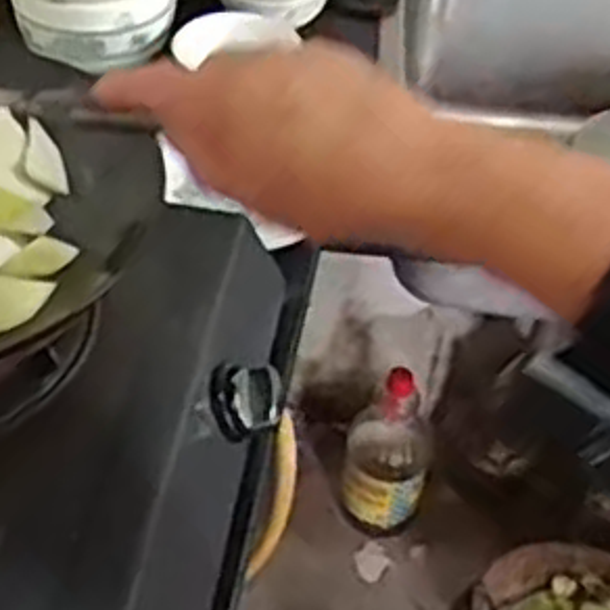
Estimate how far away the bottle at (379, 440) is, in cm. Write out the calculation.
Endpoints: (405, 366), (371, 533)
Physical span: about 23.7 cm
Span in pixels = sqrt((405 - 371)^2 + (533 - 366)^2) = 170 px
Focal length: about 1190 px
Distance = focal length * physical span / span in pixels = 1190 * 23.7 / 170 = 165.9 cm
